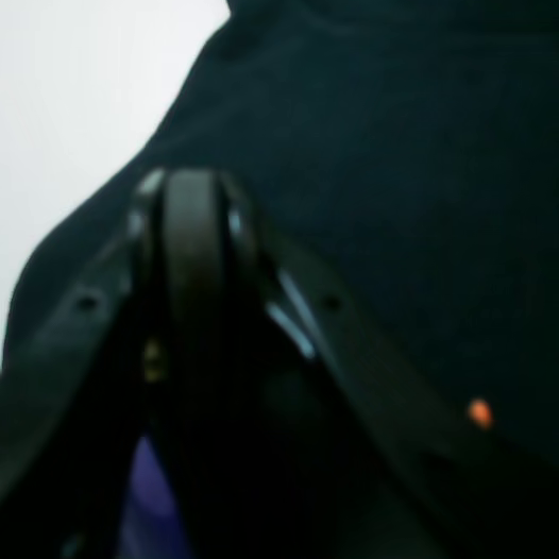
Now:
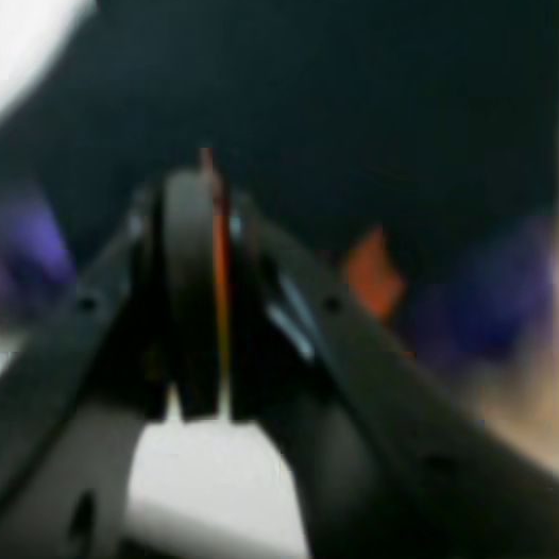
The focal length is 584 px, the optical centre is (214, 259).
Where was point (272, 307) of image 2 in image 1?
on the gripper
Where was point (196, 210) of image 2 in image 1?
on the gripper
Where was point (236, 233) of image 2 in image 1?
on the gripper
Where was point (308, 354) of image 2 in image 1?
on the gripper
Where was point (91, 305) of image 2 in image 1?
on the gripper
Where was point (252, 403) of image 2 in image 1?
on the gripper
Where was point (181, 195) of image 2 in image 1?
on the gripper
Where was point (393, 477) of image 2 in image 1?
on the gripper
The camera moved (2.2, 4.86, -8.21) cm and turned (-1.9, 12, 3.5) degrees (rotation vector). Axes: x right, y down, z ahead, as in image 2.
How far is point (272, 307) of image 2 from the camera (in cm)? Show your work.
Same point in image 1: it moves with the camera, so can't triangulate
Depth ~ 8.8 cm
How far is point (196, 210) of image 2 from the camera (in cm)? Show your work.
Same point in image 1: it moves with the camera, so can't triangulate
Depth ~ 10.2 cm
